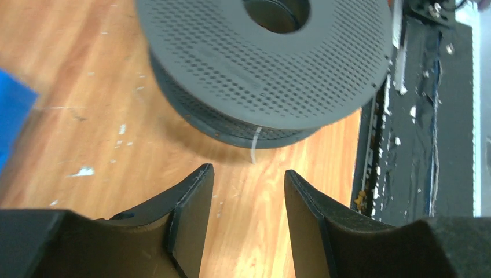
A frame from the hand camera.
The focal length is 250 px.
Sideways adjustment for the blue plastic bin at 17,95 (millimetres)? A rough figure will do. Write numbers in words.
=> One hundred forty-five millimetres left
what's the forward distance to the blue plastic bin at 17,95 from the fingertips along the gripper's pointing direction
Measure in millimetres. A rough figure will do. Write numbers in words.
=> Thirty-seven millimetres
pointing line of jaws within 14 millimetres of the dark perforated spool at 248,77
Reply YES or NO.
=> NO
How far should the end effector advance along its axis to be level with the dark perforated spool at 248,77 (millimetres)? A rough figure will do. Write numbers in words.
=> Fifty-five millimetres
